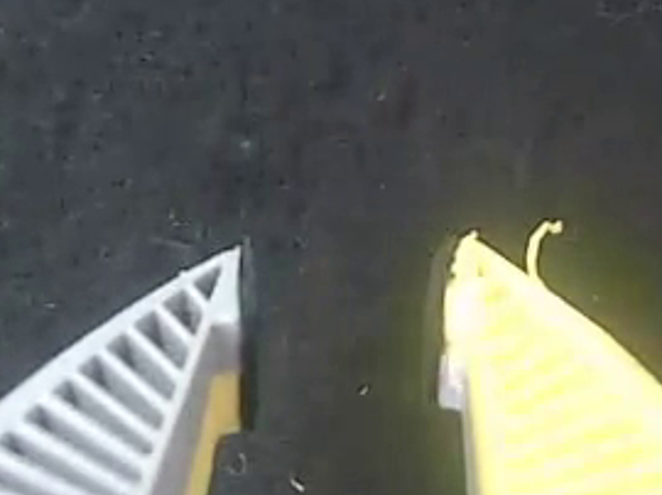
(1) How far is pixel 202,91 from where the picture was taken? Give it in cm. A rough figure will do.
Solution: It's 18 cm away.
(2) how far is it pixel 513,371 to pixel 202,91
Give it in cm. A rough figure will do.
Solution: That's roughly 9 cm.
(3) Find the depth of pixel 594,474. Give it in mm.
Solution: Depth: 101 mm.
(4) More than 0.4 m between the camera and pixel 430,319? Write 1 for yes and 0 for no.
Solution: 0
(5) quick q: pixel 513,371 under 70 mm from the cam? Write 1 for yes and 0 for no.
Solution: 0
